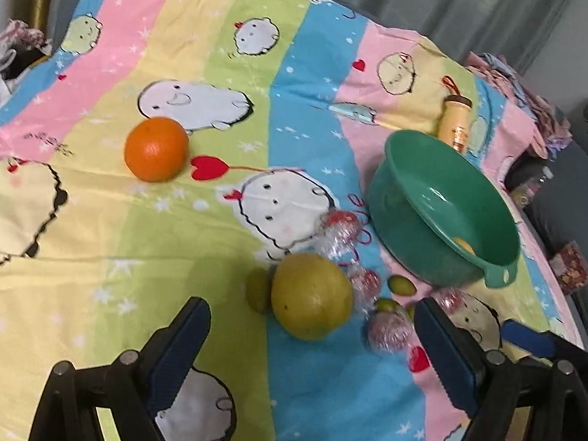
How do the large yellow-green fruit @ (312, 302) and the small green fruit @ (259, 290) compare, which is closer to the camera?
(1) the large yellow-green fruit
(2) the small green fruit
(1) the large yellow-green fruit

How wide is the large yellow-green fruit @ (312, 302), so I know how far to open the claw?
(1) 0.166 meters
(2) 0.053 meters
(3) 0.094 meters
(2) 0.053 meters

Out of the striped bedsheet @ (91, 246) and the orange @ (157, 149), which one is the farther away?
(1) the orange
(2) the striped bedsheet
(1) the orange

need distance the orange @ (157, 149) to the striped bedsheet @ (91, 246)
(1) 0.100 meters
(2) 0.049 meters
(1) 0.100 meters

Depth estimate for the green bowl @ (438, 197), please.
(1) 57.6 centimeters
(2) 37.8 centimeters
(2) 37.8 centimeters

